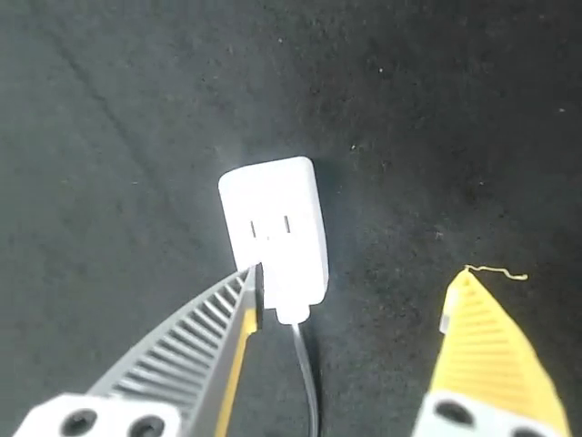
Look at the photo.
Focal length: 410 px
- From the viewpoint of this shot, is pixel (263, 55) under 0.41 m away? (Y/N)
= Y.
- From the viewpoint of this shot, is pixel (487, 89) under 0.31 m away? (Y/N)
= Y.
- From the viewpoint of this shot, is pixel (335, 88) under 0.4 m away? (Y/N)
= Y.
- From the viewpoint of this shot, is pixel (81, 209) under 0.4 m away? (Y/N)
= Y.
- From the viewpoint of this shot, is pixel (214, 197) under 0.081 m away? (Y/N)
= N.
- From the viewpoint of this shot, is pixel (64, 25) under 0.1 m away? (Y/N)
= N.
